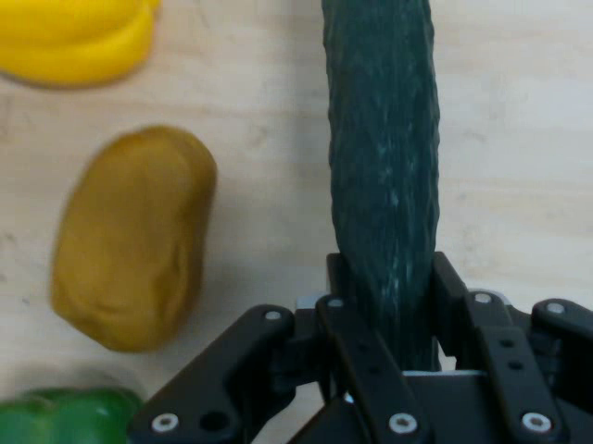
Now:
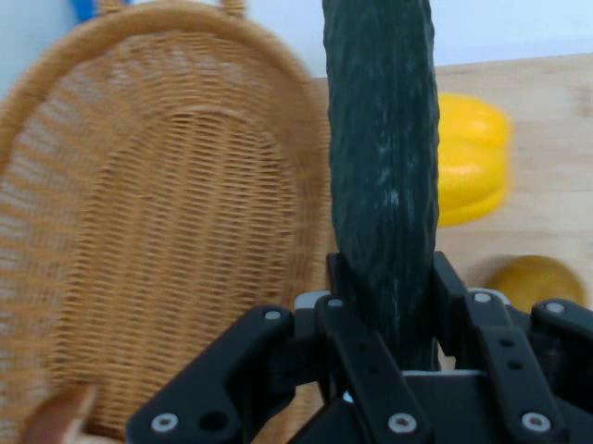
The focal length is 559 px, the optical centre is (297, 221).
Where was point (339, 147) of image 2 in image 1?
moved
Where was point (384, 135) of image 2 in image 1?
moved
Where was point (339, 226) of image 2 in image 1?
moved
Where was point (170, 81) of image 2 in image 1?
out of view
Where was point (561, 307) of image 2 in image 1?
on the gripper
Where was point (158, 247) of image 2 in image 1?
out of view
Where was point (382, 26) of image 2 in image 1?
moved
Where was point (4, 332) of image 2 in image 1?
out of view
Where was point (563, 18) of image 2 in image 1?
out of view
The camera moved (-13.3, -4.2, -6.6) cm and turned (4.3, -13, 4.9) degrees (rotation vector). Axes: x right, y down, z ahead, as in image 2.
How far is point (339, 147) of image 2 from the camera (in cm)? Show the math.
Same point in image 1: it moved, so can't triangulate
Estimated depth ~ 17.3 cm
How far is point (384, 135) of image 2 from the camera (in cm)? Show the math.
Same point in image 1: it moved, so can't triangulate
Estimated depth ~ 16.3 cm
